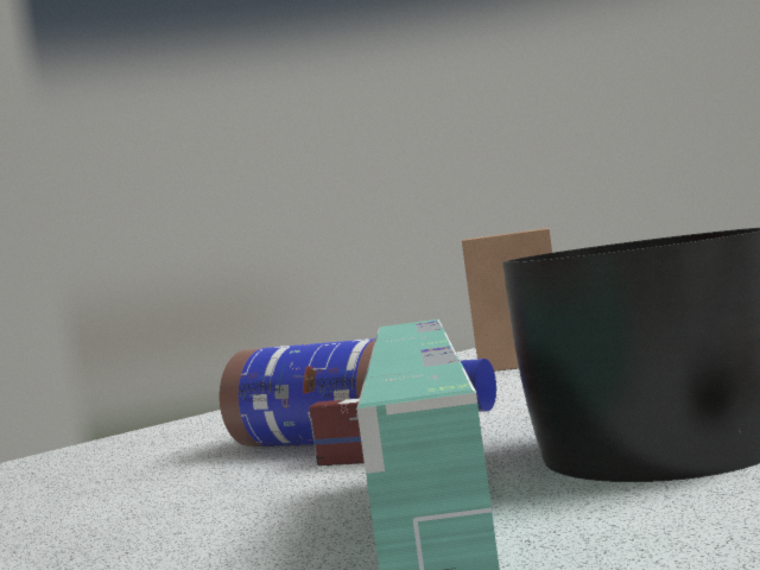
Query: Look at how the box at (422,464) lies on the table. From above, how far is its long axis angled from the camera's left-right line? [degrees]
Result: 89
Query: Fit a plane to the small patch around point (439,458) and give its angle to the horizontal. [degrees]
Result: 90
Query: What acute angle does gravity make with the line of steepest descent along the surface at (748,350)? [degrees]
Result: 3
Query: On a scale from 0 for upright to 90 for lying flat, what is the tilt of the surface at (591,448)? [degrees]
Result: 9
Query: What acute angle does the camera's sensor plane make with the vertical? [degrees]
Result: 2
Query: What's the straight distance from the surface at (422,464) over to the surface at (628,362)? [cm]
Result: 18.8
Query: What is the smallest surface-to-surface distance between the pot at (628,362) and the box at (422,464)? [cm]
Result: 3.4
